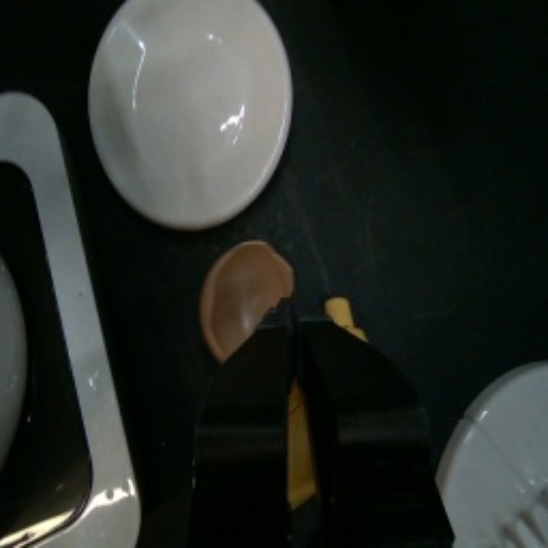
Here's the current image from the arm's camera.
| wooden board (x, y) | Not in this picture |
| range to the white dish at column 191, row 105 (centimetres) | 16.7 |
| viewer distance to the spot at column 354, row 88 (centimetres) | 18.1 |
| the spot at column 54, row 287 camera distance (centimetres) | 13.2 |
